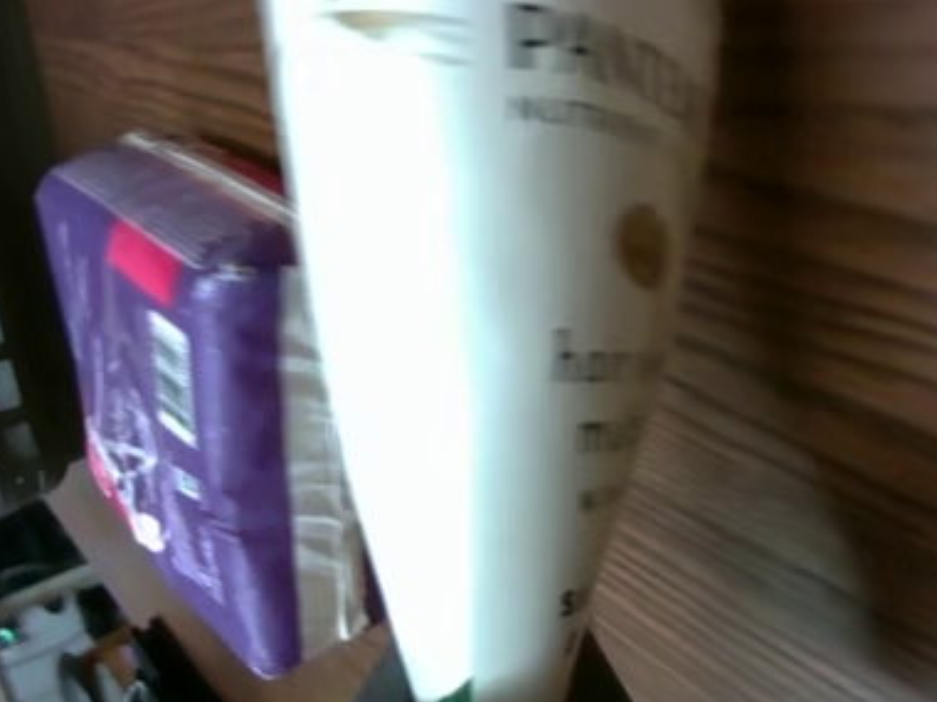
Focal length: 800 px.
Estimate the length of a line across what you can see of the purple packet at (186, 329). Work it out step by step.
Physical span ≈ 16.6 cm
Endpoints: (143, 137), (265, 675)
Apparent span = √((265 − 143)² + (675 − 137)²) = 552 px
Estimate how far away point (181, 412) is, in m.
0.199
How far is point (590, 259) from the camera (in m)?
0.073
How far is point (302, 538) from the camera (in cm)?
21.4
